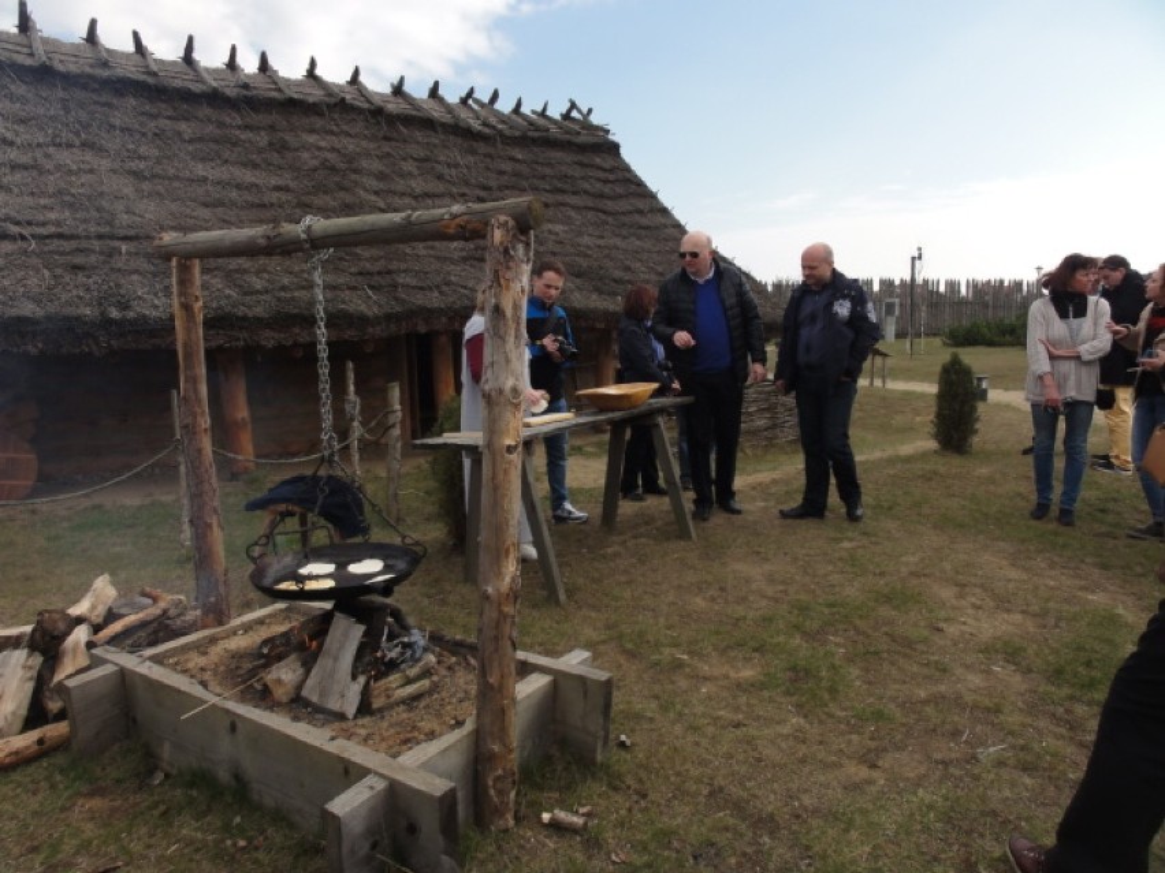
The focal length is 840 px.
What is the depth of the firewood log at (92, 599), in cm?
365.0
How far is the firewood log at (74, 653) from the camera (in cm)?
328.9
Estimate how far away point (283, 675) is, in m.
2.787
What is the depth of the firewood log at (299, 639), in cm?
302.3
